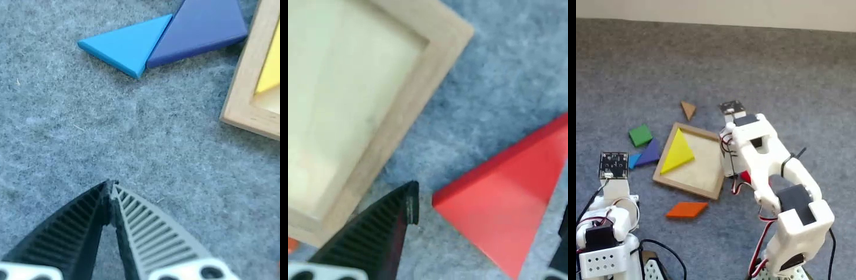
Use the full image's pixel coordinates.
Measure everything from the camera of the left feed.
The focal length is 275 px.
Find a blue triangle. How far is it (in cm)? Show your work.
Position in the image: (127, 46)
Edge pixels: (124, 27), (139, 77)
Span in pixels = √((139 - 124)² + (77 - 27)²) = 52 px
True span ≈ 2.4 cm
Distance from the camera = focal length · true span / span in pixels = 275 · 2.4 / 52 = 12.7 cm
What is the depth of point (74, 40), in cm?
13.9
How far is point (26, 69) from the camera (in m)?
0.14
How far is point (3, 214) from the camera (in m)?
0.14
